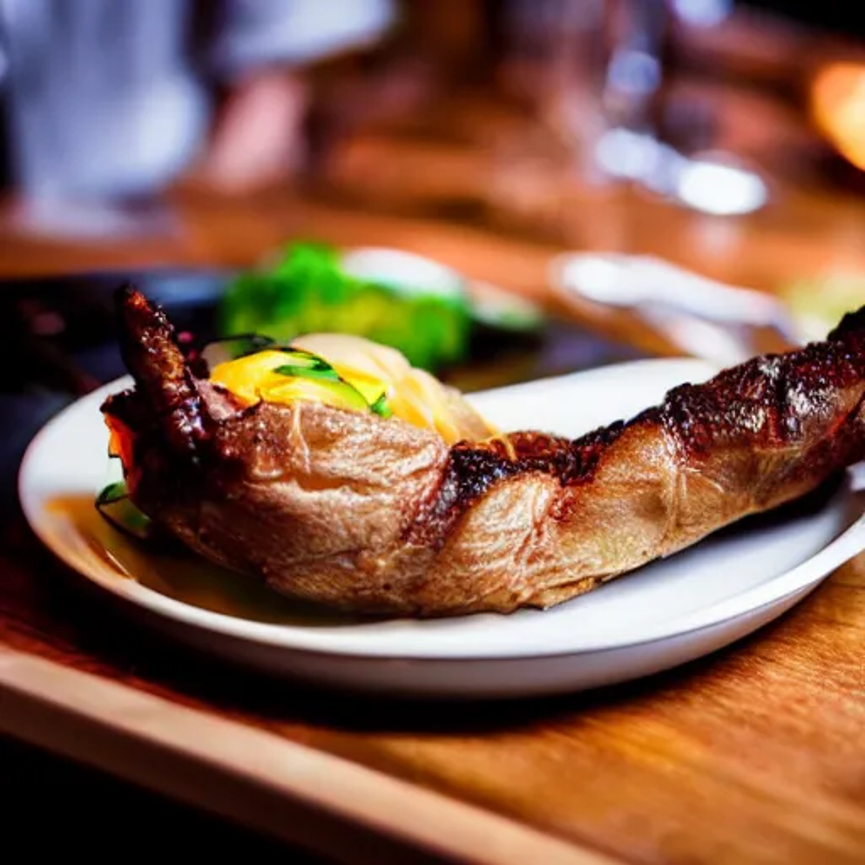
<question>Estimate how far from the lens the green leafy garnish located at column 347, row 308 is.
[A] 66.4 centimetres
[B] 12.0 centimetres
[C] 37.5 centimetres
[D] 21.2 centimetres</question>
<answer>[A] 66.4 centimetres</answer>
